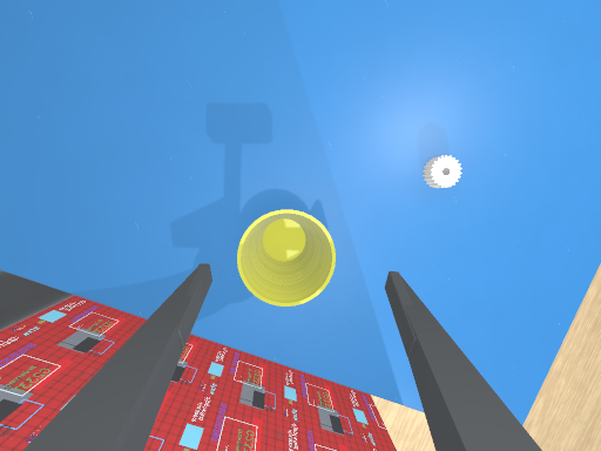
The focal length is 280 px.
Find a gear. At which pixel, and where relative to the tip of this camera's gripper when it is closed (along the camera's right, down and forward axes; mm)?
(441, 172), offset (163, -88, 177)

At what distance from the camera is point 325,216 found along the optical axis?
0.339m

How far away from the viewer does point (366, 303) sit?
354 millimetres

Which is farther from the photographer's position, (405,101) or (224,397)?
(224,397)

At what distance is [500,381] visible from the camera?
379 millimetres

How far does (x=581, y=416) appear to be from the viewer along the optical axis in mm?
1322

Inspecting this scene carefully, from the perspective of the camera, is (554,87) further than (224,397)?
No

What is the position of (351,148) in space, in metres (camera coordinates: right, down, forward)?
(0.060, -0.091, 0.333)

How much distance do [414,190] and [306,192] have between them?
0.132 m

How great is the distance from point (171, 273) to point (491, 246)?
39.5 cm

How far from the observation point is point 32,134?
30.5 centimetres

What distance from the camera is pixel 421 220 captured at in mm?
349

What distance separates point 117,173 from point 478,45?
441mm

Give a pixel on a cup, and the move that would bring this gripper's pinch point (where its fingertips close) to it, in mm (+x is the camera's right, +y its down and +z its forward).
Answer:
(287, 257), offset (-15, 12, 188)

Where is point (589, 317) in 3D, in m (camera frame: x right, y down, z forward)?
(1.303, 0.415, 1.274)

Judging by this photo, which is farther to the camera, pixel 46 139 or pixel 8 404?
pixel 8 404

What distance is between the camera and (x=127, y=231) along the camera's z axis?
32.2 centimetres

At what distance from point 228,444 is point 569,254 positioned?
58.1 cm

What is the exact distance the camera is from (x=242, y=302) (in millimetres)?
341
